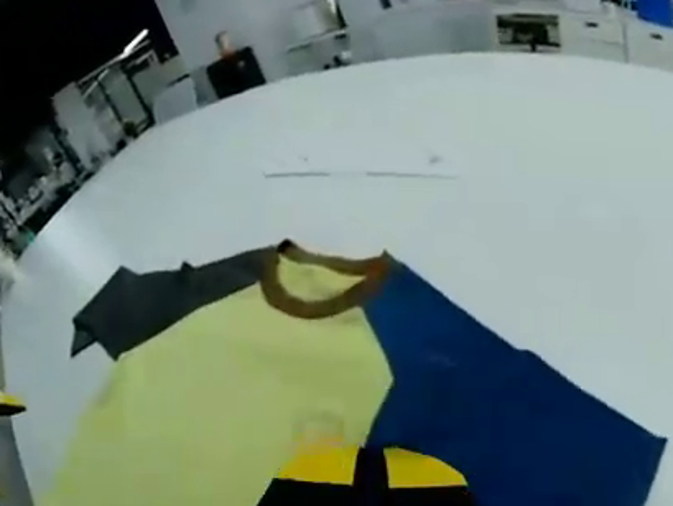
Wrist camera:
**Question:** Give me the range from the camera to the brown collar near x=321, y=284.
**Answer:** roughly 0.290 metres

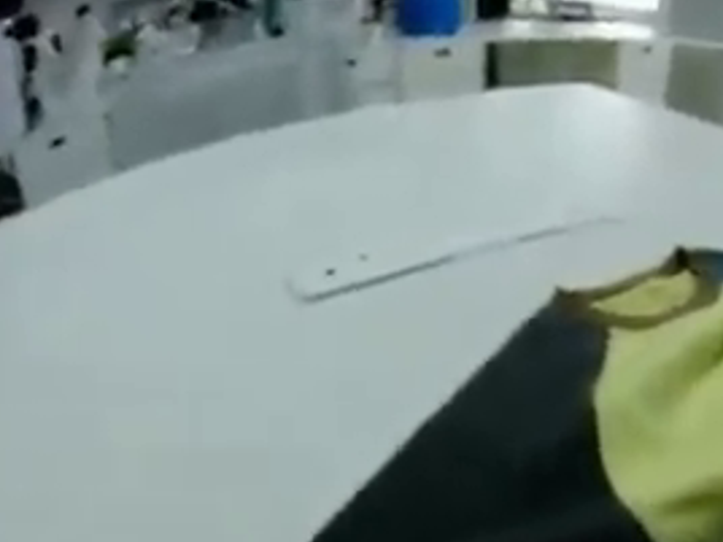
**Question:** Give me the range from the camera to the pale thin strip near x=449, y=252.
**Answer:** roughly 0.458 metres

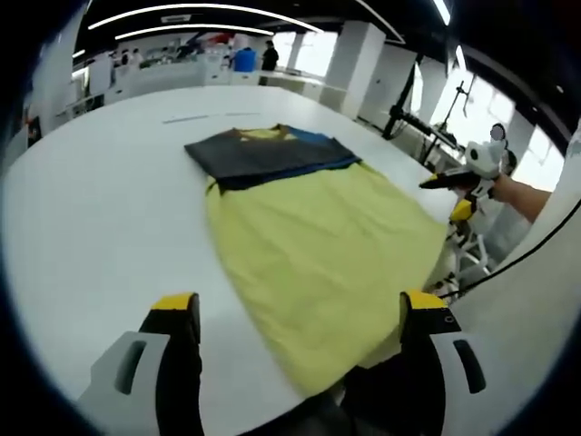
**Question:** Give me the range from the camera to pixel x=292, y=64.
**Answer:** roughly 4.350 metres

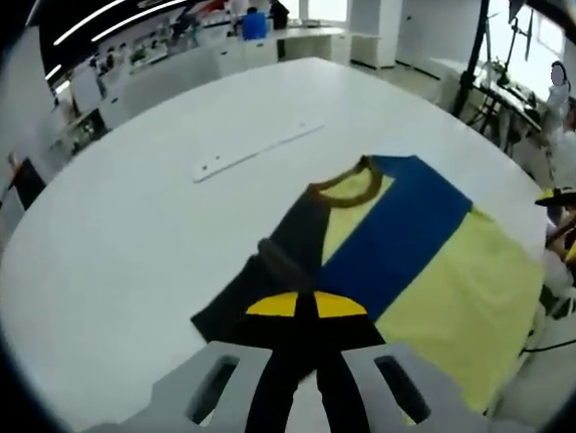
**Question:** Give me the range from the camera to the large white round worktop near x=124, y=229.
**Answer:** roughly 0.318 metres

